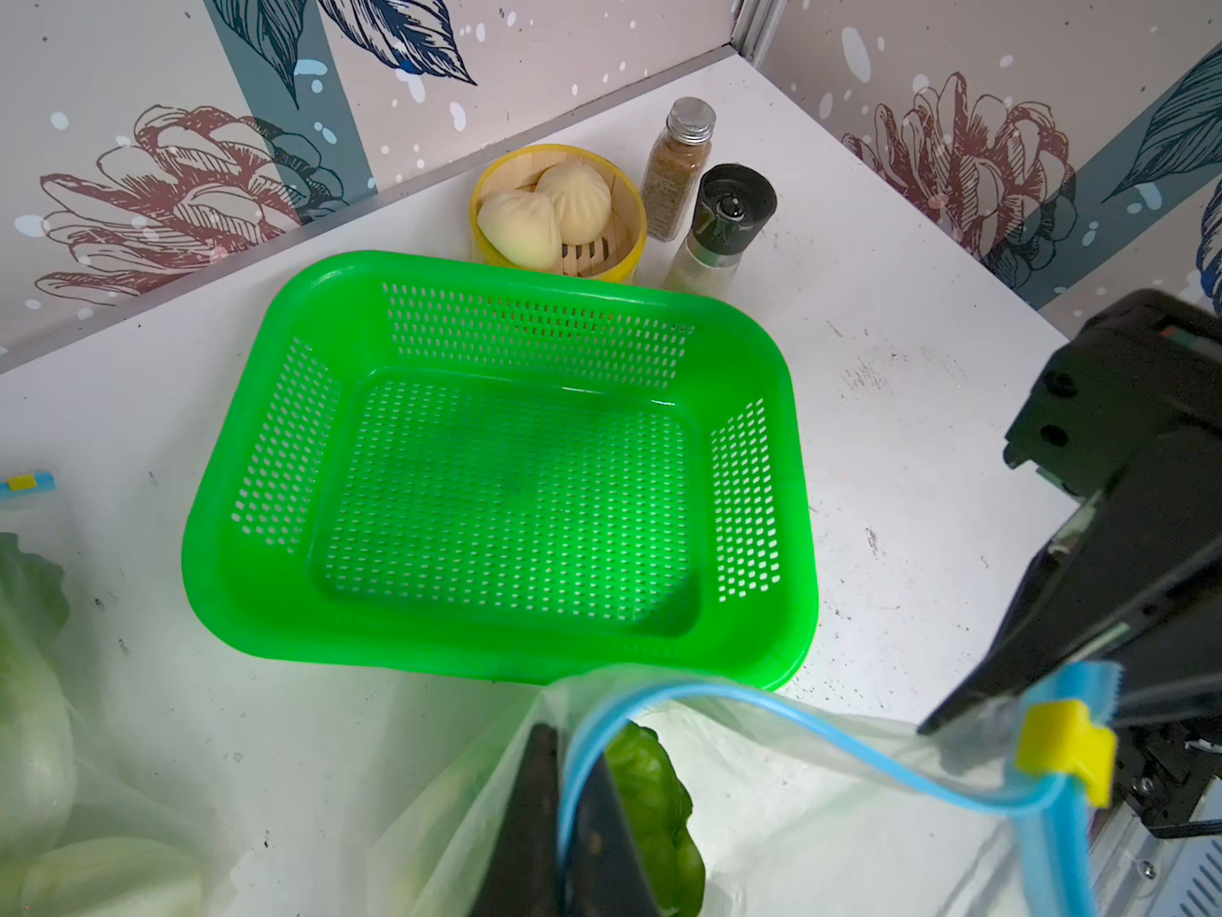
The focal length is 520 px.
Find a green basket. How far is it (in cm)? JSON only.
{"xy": [504, 488], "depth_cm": 42.3}
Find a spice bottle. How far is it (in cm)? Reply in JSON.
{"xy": [682, 147], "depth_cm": 46.7}
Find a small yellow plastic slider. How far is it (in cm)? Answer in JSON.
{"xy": [1069, 746], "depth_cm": 9.2}
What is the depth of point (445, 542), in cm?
40.1
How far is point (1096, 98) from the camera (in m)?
0.507
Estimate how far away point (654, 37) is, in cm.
66.5
